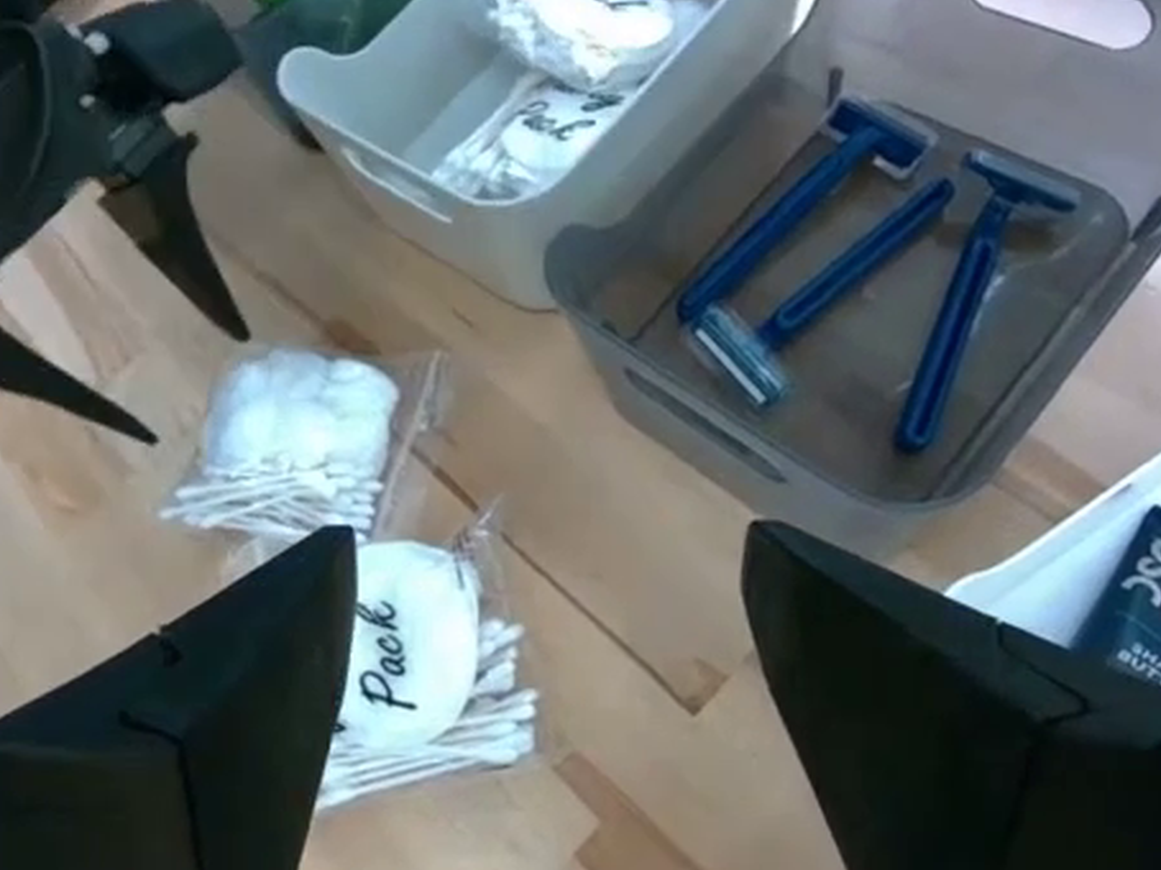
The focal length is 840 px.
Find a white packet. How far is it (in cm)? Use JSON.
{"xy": [320, 415], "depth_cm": 32.7}
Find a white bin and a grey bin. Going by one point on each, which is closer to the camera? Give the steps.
White bin: at (395, 101), depth ≈ 38.5 cm
Grey bin: at (1134, 121), depth ≈ 28.1 cm
Compare the depths: 28.1 < 38.5
Closer: grey bin
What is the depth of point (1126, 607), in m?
0.23
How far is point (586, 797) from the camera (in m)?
0.27
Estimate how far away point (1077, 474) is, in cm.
27.0
